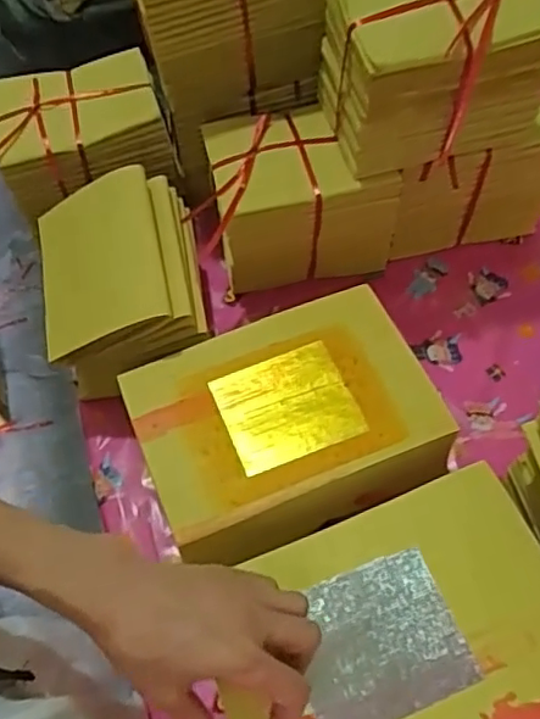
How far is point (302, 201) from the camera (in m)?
0.61
